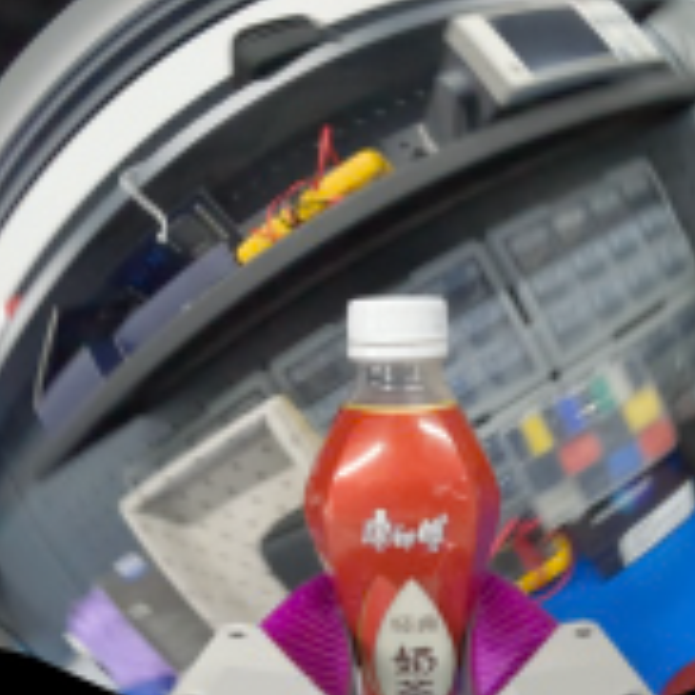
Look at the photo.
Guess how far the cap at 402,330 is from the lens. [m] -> 0.10
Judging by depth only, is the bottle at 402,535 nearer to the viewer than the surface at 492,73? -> Yes
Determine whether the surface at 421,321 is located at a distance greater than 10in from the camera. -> No
